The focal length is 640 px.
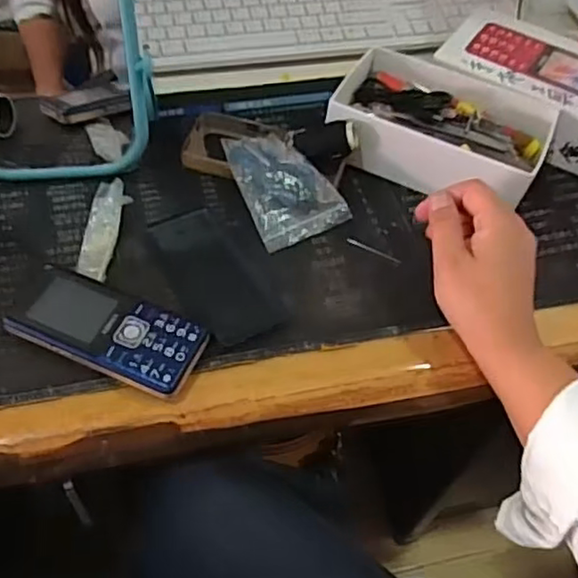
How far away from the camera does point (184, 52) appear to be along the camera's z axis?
2.017ft

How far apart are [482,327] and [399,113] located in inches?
8.94

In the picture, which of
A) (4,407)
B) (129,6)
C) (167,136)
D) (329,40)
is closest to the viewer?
(4,407)

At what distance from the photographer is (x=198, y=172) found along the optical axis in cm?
53.0

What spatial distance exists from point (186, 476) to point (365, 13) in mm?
495

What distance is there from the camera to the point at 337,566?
0.420 meters

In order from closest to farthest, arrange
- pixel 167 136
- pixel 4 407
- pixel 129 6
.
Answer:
pixel 4 407 → pixel 129 6 → pixel 167 136

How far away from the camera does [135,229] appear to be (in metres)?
0.487

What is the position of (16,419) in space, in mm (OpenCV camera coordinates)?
(-171, 82, 387)

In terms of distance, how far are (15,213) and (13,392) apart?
159mm

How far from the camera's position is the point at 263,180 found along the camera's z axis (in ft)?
1.650

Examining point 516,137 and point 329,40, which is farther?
point 329,40

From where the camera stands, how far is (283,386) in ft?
1.388

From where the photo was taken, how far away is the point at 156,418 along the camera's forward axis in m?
0.400

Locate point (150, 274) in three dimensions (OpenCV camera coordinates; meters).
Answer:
(-0.102, -0.010, 0.463)

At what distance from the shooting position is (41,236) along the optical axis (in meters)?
0.477

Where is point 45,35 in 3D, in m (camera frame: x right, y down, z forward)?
(-0.404, -0.417, 1.078)

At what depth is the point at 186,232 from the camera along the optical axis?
493 mm

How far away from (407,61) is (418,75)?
1.6 centimetres

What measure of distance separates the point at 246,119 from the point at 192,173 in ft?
0.251

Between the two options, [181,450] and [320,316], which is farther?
[320,316]

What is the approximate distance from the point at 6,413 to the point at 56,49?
869 mm

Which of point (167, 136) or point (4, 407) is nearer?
point (4, 407)
